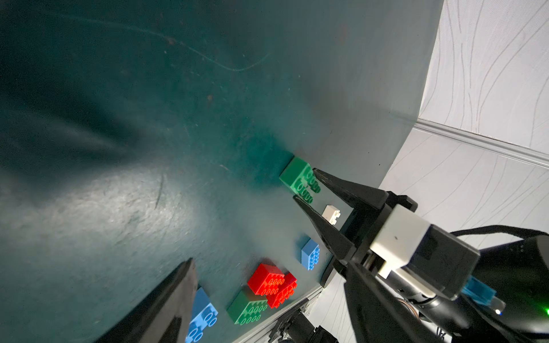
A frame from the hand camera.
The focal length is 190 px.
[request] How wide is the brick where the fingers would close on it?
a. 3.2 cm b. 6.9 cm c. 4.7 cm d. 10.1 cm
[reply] a
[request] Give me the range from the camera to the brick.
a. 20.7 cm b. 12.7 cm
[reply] a
